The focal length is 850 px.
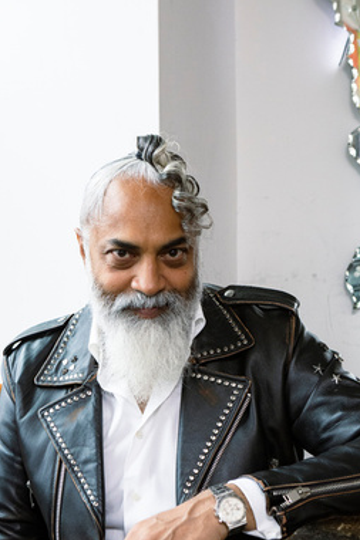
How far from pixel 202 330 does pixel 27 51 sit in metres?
1.06

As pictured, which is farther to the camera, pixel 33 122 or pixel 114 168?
pixel 33 122

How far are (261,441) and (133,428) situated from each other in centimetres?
25

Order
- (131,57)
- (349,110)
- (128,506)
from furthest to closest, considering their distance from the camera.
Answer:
1. (349,110)
2. (131,57)
3. (128,506)

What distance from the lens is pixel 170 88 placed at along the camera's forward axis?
2.25 m

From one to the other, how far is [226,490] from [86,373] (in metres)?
0.49

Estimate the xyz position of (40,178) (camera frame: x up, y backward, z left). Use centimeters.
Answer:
(25, -235, 39)

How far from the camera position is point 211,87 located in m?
2.53

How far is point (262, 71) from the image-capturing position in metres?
2.74

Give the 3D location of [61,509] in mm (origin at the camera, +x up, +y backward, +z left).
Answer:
(-463, -1614, 228)

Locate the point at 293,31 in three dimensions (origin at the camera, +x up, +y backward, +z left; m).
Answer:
(0.74, -2.70, -0.35)

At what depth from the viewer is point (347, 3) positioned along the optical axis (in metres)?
2.58

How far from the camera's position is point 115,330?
171 centimetres

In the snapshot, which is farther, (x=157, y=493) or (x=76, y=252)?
(x=76, y=252)

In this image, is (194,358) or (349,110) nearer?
(194,358)

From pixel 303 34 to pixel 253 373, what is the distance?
1.38 m

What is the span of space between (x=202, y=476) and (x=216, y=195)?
3.79ft

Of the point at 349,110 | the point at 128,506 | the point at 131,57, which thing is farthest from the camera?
the point at 349,110

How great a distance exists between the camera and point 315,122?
266 cm

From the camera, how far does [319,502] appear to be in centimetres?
135

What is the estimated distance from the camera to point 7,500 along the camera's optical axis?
65.4 inches

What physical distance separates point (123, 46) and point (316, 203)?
0.80 meters

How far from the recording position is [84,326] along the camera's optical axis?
72.0 inches
